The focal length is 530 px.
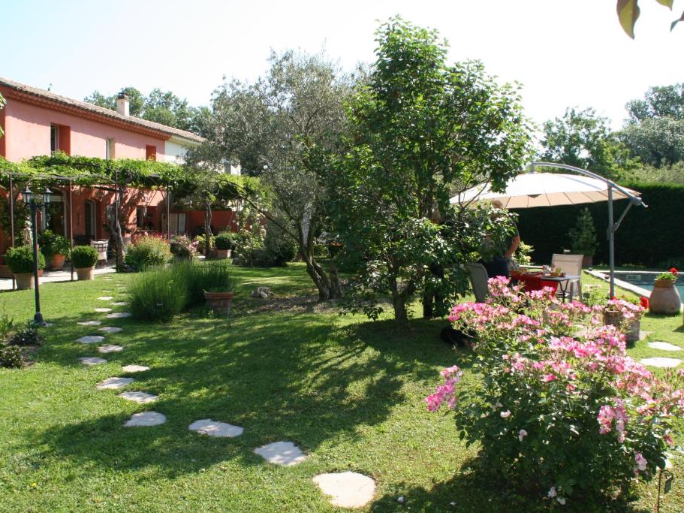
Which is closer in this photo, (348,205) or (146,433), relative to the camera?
(146,433)

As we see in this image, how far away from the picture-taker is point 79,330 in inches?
302

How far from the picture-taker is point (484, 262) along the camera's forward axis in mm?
7281

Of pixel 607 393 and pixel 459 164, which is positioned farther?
pixel 459 164

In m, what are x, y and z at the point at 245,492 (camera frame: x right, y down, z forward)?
(-0.58, 1.42, 3.20)

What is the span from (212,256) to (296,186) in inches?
480

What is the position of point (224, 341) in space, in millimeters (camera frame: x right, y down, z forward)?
(-1598, 1149, 7207)

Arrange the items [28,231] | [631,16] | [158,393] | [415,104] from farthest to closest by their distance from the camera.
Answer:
[28,231], [415,104], [158,393], [631,16]

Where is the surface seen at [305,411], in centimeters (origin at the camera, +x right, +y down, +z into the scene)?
(-32, 135, 465)

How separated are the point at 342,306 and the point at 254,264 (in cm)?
1028

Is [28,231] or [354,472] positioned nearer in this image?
[354,472]

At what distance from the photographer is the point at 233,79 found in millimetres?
9449

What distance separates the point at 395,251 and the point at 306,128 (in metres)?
3.46

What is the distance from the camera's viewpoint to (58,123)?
1746 centimetres

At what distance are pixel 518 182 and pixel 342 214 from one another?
377cm

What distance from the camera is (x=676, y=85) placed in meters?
51.4

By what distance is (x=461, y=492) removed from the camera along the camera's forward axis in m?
3.17

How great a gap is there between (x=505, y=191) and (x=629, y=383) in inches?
196

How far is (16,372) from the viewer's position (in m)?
5.62

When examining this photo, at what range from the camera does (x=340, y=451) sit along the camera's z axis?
3.81 m

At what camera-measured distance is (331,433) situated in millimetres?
4157

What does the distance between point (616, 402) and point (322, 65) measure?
26.3ft

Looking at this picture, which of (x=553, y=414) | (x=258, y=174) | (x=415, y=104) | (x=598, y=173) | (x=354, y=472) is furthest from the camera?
(x=598, y=173)
